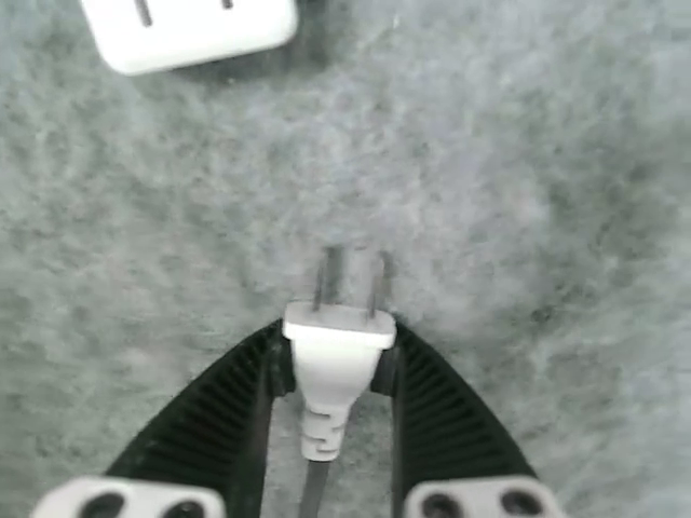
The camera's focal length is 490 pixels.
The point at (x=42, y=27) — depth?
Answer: Around 8.8 cm
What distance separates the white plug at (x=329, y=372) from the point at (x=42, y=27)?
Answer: Around 8.8 cm
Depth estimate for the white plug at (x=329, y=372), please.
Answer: Around 11.2 cm
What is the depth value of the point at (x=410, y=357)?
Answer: Around 10.8 cm
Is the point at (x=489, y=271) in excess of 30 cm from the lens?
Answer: No
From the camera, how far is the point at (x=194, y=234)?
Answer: Around 10.7 cm
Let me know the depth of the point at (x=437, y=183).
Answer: Around 10.3 cm
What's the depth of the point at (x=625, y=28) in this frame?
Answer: Around 9.0 cm
